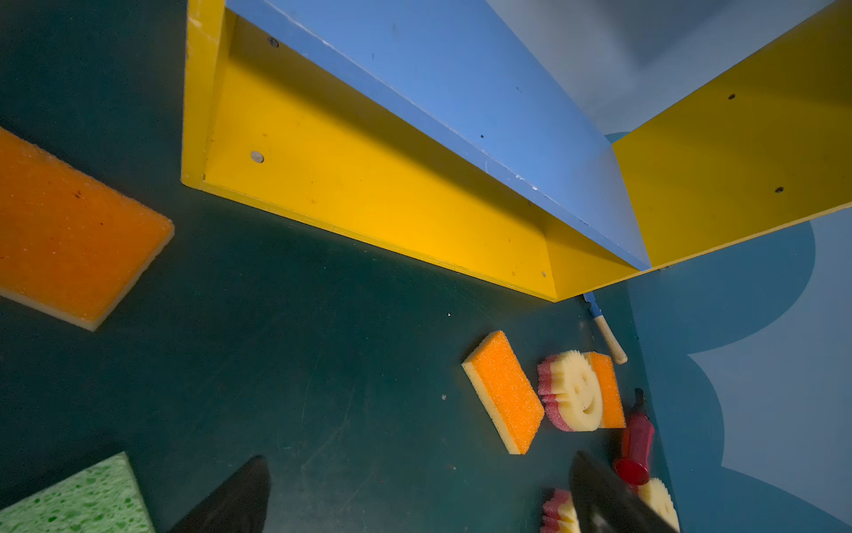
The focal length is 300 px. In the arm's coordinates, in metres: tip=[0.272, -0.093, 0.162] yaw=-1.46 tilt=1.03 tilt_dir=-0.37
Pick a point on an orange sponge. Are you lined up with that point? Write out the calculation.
Orange sponge: pixel (81, 237)
Where the gripper would land if lowered vertically: (280, 452)
Error right in the picture ≈ -0.123 m
Error up in the picture ≈ 0.103 m
Picture right, in the arm's axes = (cos(yaw), sin(yaw)) = (cos(-1.46), sin(-1.46)) = (0.111, -0.994)
Picture up, in the arm's axes = (-sin(yaw), cos(yaw)) = (0.994, 0.111)
Move = error right × picture right + error up × picture up = -0.123 × (0.111, -0.994) + 0.103 × (0.994, 0.111) = (0.089, 0.134) m
New position = tip + move = (0.272, -0.093) + (0.089, 0.134) = (0.361, 0.041) m
Length of the move = √(0.089² + 0.134²) = 0.161 m
Lined up (within 0.02 m)? 0.161 ≥ 0.02, so no
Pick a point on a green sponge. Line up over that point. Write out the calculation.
Green sponge: pixel (96, 502)
Where the gripper would land if lowered vertically: (280, 452)
Error right in the picture ≈ -0.084 m
Error up in the picture ≈ -0.016 m
Picture right, in the arm's axes = (cos(yaw), sin(yaw)) = (cos(-1.46), sin(-1.46)) = (0.111, -0.994)
Picture up, in the arm's axes = (-sin(yaw), cos(yaw)) = (0.994, 0.111)
Move = error right × picture right + error up × picture up = -0.084 × (0.111, -0.994) + (-0.016) × (0.994, 0.111) = (-0.025, 0.082) m
New position = tip + move = (0.272, -0.093) + (-0.025, 0.082) = (0.247, -0.011) m
Length of the move = √((-0.025)² + 0.082²) = 0.086 m
Already lined up (within 0.02 m)? 0.086 ≥ 0.02, so no
